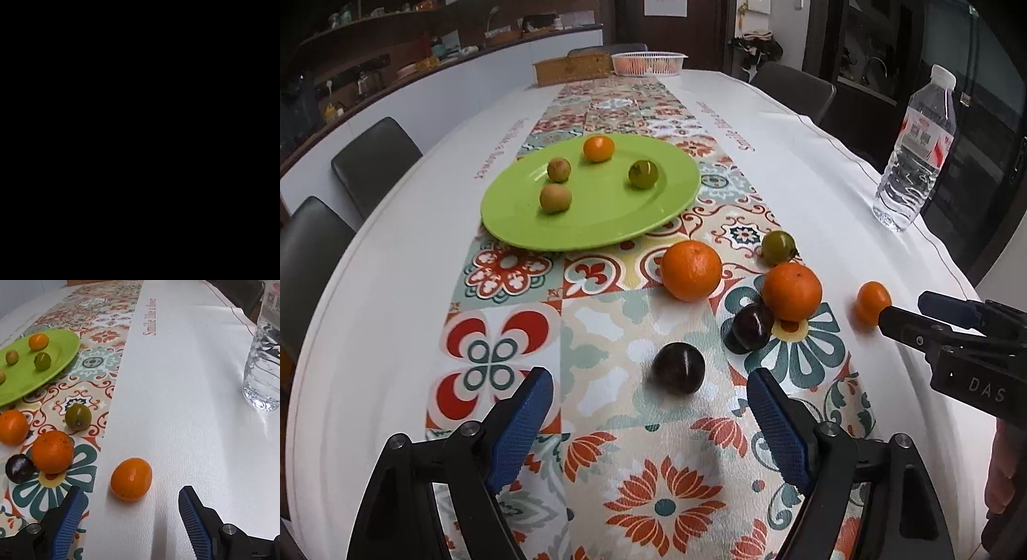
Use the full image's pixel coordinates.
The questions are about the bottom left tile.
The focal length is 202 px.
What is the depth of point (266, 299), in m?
0.126
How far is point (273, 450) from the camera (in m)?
0.175
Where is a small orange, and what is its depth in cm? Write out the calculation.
Location: (131, 478)
Endpoints: (117, 498), (145, 460)
Apparent span = sqrt((145 - 117)^2 + (498 - 460)^2) = 47 px
Real span ≈ 3.6 cm
Depth = focal length * real span / apparent span = 202 * 3.6 / 47 = 15.5 cm
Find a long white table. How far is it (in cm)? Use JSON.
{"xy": [194, 357], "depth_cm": 27.7}
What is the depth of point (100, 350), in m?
0.305
